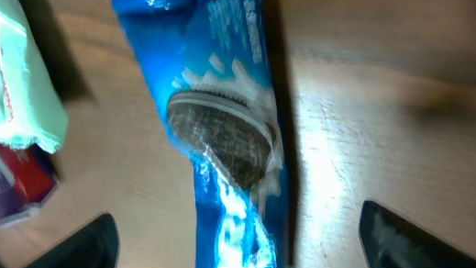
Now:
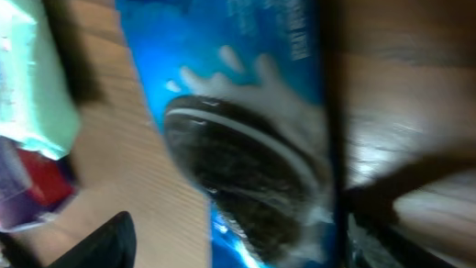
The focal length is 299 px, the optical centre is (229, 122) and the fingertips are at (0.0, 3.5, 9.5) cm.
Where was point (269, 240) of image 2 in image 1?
[244, 183]
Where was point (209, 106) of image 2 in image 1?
[202, 96]
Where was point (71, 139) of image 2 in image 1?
[64, 134]
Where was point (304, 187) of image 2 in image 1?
[265, 145]
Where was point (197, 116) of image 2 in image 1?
[194, 102]
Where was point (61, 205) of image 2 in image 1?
[46, 196]
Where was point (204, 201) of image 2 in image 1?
[191, 167]
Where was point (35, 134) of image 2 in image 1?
[31, 130]
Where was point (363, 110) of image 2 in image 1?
[299, 93]
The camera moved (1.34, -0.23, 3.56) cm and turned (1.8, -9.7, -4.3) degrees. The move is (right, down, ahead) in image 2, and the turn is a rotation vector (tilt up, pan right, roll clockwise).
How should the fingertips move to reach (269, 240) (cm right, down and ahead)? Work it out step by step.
Same point in image 1: (244, 183)
Lens distortion: small
With the camera's turn undone = (244, 183) rotated by (-1.8, 9.7, 4.3) degrees = (291, 197)
Parallax in y = 197 - 240 = -43 px
Pixels from centre = 197 - 122 = 75 px
Depth = (focal length * move down - pixels from centre * move ahead) / parallax = (299 * (-0.23) - 75 * 3.56) / (-43) = (-68.77 - 267) / (-43) = -335.77 / (-43) = 7.8 cm
Right of the camera = (x - centre x) * depth / focal length = (269 - 229) * 7.8 / 299 = 1.0 cm
Down from the camera = (y - centre y) * depth / focal length = (240 - 122) * 7.8 / 299 = 3.1 cm
From the fingertips = (right, down, depth) - fingertips = (1.0, 3.1, 7.8) - (0.0, 3.5, 9.5) = (1.0, -0.4, -1.7) cm
Between the fingers? maybe
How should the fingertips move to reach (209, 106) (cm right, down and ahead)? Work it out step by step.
Same point in image 1: (202, 96)
Lens distortion: small
With the camera's turn undone = (202, 96) rotated by (-1.8, 9.7, 4.3) degrees = (254, 105)
Parallax in x = 254 - 209 = 45 px
Pixels from centre = 254 - 229 = 25 px
Depth = (focal length * move right - pixels from centre * move ahead) / parallax = (299 * 1.34 - 25 * 3.56) / 45 = (400.66 - 89) / 45 = 311.66 / 45 = 6.9 cm
Right of the camera = (x - centre x) * depth / focal length = (209 - 229) * 6.9 / 299 = -0.5 cm
Down from the camera = (y - centre y) * depth / focal length = (106 - 122) * 6.9 / 299 = -0.4 cm
From the fingertips = (right, down, depth) - fingertips = (-0.5, -0.4, 6.9) - (0.0, 3.5, 9.5) = (-0.5, -3.9, -2.6) cm
Between the fingers? no
